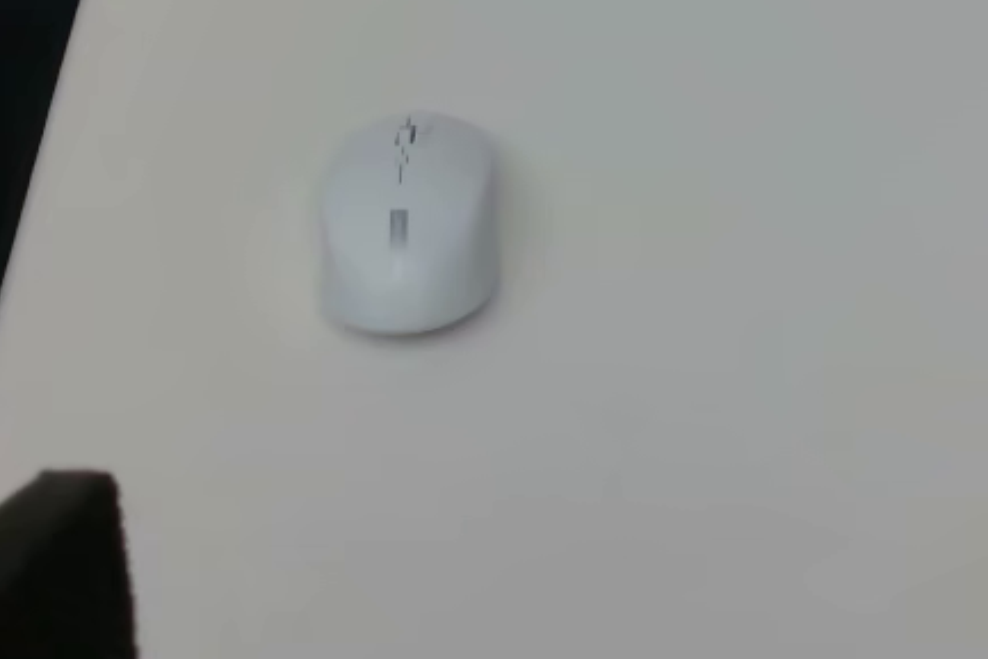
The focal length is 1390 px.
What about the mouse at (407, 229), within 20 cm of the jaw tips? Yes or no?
no
